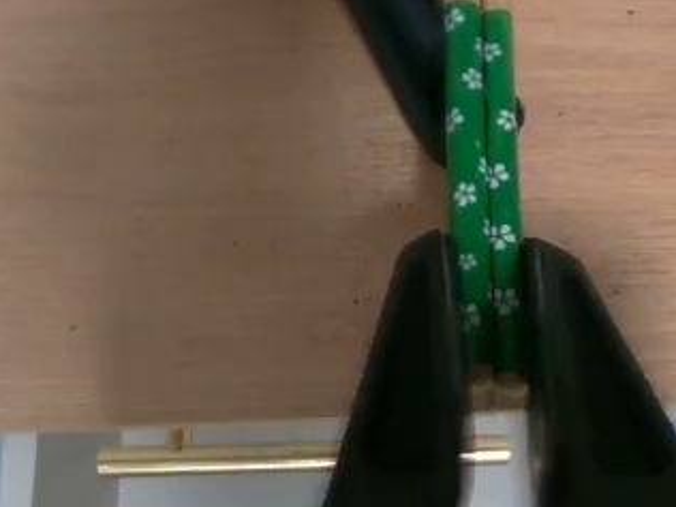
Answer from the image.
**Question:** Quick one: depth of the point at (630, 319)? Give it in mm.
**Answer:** 150 millimetres

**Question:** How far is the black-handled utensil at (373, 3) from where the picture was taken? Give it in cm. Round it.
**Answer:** 16 centimetres

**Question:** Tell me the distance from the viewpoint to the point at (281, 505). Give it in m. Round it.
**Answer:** 0.52 metres

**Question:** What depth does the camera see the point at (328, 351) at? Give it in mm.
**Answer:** 152 millimetres

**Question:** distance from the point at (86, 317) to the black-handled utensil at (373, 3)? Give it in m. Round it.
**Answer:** 0.09 metres

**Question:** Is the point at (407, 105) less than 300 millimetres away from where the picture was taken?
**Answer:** yes

